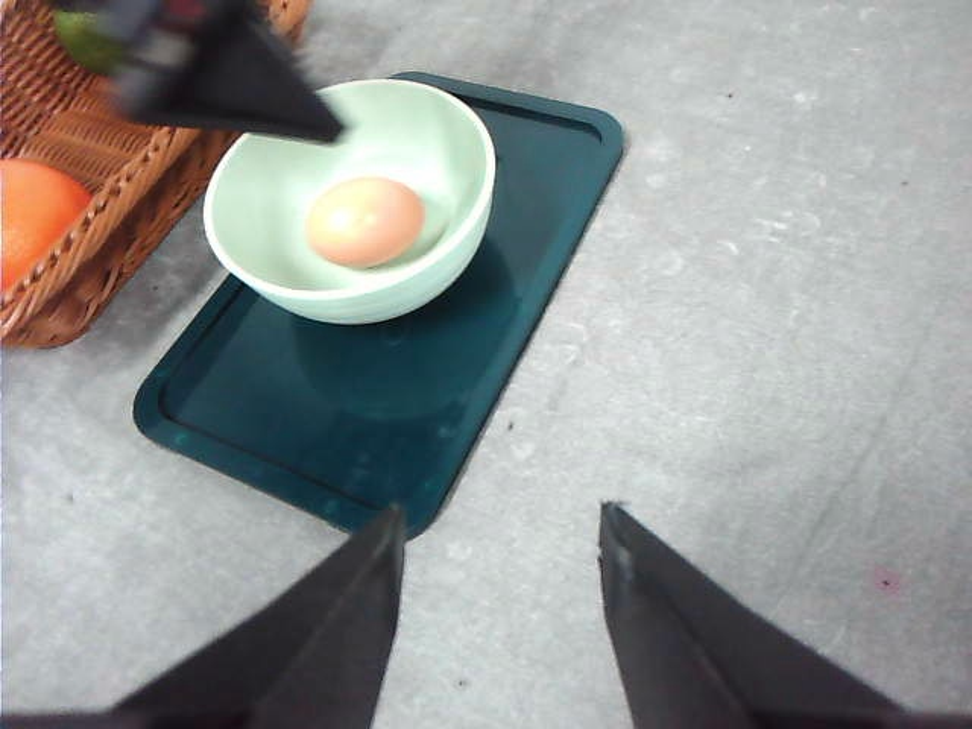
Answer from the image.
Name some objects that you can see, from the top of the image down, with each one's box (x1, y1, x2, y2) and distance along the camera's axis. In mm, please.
1. brown wicker basket: [0, 0, 310, 348], 336 mm
2. green avocado: [53, 9, 125, 76], 416 mm
3. dark green tray: [134, 73, 623, 536], 317 mm
4. light green bowl: [204, 79, 495, 323], 336 mm
5. orange fruit: [0, 159, 91, 292], 333 mm
6. brown egg: [307, 176, 425, 267], 330 mm

